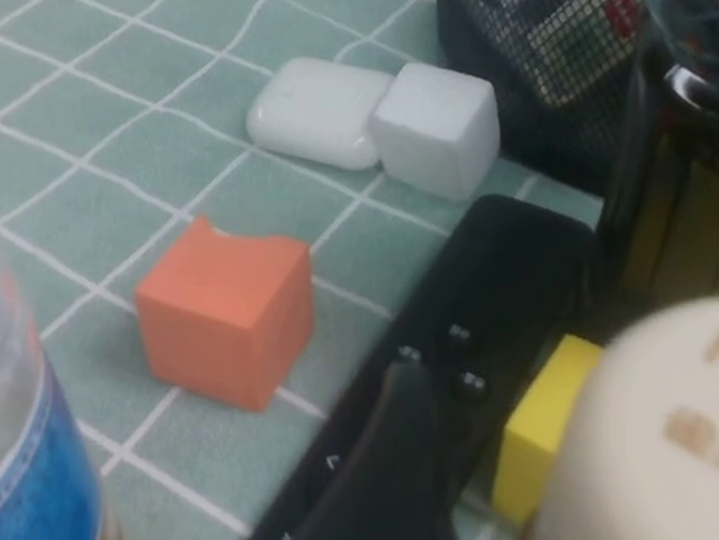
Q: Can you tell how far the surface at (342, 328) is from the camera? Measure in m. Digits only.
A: 0.293
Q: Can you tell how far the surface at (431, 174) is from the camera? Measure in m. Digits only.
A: 0.322
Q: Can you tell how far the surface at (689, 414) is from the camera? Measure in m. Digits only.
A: 0.072
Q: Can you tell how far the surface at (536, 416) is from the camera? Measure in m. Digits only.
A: 0.231
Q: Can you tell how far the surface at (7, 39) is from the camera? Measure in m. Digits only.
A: 0.407
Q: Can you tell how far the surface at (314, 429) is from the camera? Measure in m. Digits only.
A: 0.271
